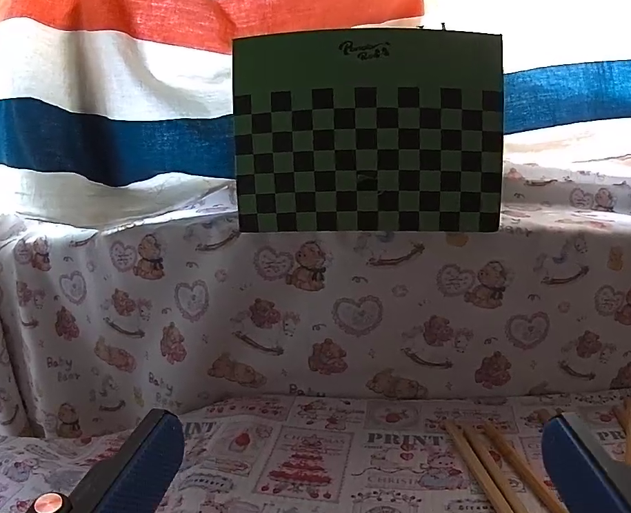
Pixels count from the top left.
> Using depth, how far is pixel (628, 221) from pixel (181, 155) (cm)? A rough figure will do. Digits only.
39
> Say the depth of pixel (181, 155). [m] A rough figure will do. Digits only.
0.35
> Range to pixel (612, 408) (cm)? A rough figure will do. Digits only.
27
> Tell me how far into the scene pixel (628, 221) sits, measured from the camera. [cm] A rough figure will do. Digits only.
30
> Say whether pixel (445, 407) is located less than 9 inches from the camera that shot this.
No
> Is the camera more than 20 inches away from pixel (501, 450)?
No
